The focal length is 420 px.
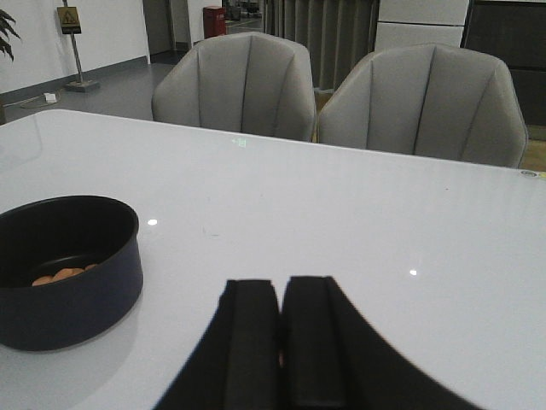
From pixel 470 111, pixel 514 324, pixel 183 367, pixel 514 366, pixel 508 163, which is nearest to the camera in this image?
pixel 183 367

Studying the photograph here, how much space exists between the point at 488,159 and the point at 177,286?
77.3 cm

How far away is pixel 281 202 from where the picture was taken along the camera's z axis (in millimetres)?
675

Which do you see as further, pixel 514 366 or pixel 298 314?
pixel 514 366

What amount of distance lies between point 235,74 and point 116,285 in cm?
91.4

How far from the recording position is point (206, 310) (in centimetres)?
45.8

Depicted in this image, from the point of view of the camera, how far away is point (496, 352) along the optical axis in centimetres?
41.1

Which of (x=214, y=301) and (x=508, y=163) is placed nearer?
(x=214, y=301)

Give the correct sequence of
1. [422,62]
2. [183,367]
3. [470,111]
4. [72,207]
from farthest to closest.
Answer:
1. [422,62]
2. [470,111]
3. [72,207]
4. [183,367]

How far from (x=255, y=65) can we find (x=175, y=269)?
0.82 meters

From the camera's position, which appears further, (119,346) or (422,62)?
(422,62)

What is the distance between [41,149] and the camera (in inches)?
34.18

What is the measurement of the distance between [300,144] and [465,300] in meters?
0.50

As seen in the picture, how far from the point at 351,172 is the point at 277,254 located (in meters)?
0.29

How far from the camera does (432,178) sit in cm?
74.9

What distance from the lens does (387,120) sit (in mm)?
1089

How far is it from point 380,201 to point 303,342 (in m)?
0.61

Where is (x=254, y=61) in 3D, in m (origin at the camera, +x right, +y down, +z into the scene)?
(-0.046, -0.381, 1.196)

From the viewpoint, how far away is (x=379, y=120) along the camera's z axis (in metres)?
1.09

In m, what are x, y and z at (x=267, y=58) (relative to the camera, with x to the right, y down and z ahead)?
(-0.009, -0.380, 1.172)

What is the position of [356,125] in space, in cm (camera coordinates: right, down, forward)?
(22.0, -18.1, 108.5)

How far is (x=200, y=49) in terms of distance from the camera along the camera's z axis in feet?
3.97

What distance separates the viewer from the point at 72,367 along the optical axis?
39.2 centimetres
